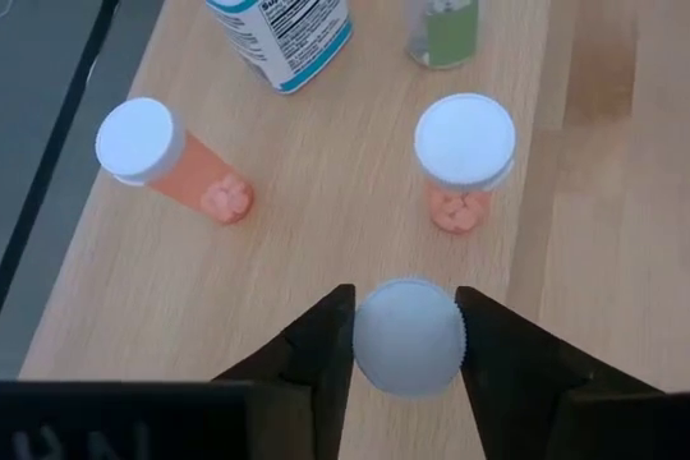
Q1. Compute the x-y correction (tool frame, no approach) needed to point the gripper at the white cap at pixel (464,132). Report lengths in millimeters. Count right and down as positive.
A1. [+17, -42]

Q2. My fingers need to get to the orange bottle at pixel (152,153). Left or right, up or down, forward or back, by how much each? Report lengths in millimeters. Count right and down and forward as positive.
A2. [-78, -35, +33]

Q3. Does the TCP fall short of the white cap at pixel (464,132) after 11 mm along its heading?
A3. yes

